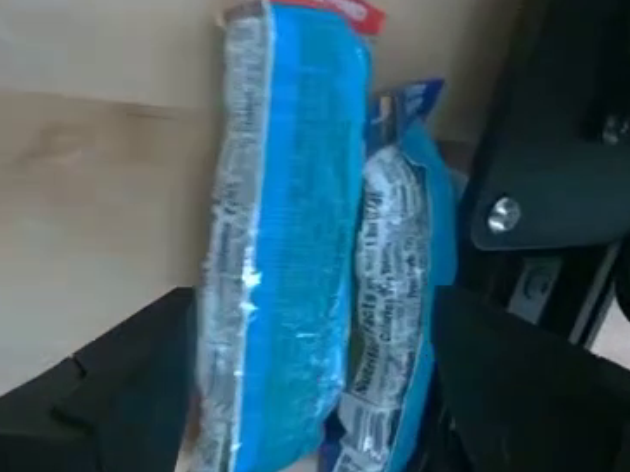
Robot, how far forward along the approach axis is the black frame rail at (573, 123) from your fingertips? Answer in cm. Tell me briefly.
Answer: 4.4 cm or so.
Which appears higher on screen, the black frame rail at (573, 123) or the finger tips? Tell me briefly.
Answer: In the image, the black frame rail at (573, 123) appears higher than the finger tips.
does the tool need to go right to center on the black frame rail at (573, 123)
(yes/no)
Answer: Yes.
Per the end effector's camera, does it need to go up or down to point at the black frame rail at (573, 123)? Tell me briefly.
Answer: Needs to go up.
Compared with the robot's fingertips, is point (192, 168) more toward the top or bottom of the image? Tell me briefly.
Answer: Point (192, 168) is closer to the top edge than the robot's fingertips.
